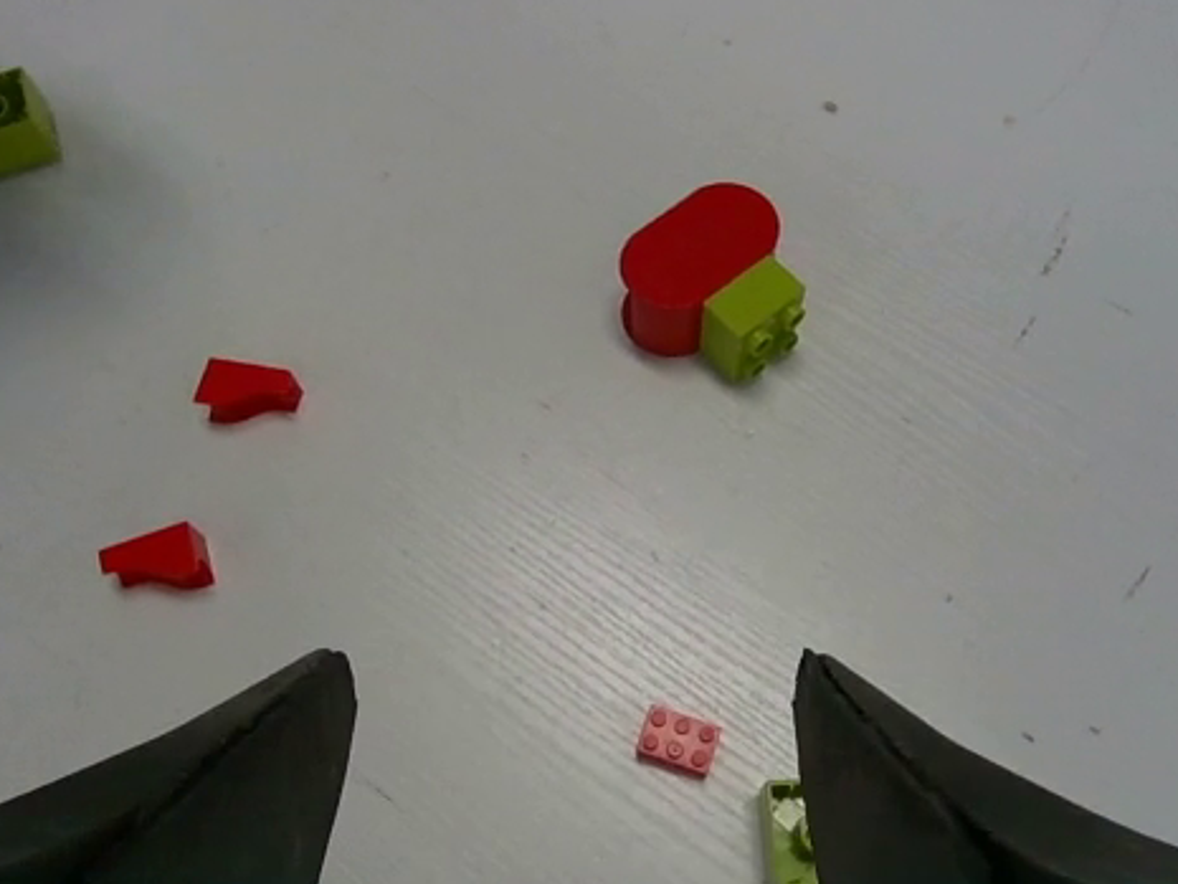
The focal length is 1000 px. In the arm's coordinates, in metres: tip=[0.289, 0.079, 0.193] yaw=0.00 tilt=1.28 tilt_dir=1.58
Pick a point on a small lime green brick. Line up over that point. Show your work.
Small lime green brick: at (1, 110)
Spot straight below the gripper: (606, 836)
Gap right in the image: about -0.256 m
Gap up in the image: about 0.288 m
Image right, in the arm's axes = (cos(yaw), sin(yaw)) = (cos(0.00), sin(0.00)) = (1.000, 0.000)
Image up, in the arm's axes = (-sin(yaw), cos(yaw)) = (0.000, 1.000)
Move = gap right * image right + gap up * image up = -0.256 * (1.000, 0.000) + 0.288 * (0.000, 1.000) = (-0.256, 0.288) m
Target = tip + move = (0.289, 0.079) + (-0.256, 0.288) = (0.033, 0.367) m
Distance to move = sqrt((-0.256)^2 + 0.288^2) = 0.385 m
Lined up already (within 0.02 m)? 0.385 >= 0.02, so no
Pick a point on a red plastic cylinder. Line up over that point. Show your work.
Red plastic cylinder: at (723, 229)
Spot straight below the gripper: (606, 836)
Gap right in the image: about 0.040 m
Gap up in the image: about 0.207 m
Image right, in the arm's axes = (cos(yaw), sin(yaw)) = (cos(0.00), sin(0.00)) = (1.000, 0.000)
Image up, in the arm's axes = (-sin(yaw), cos(yaw)) = (0.000, 1.000)
Move = gap right * image right + gap up * image up = 0.040 * (1.000, 0.000) + 0.207 * (0.000, 1.000) = (0.040, 0.207) m
Target = tip + move = (0.289, 0.079) + (0.040, 0.207) = (0.329, 0.286) m
Distance to move = sqrt(0.040^2 + 0.207^2) = 0.211 m
Lined up already (within 0.02 m)? 0.211 >= 0.02, so no
